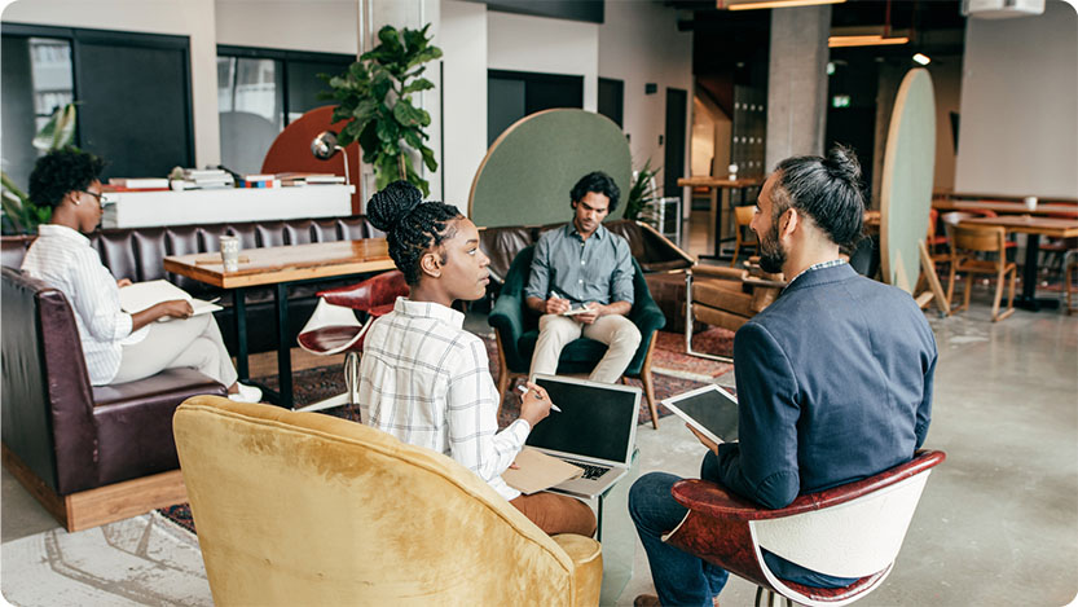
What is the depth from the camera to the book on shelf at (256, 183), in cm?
609.8
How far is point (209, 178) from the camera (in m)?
5.89
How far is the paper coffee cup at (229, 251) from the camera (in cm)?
406.2
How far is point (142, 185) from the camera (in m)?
5.57
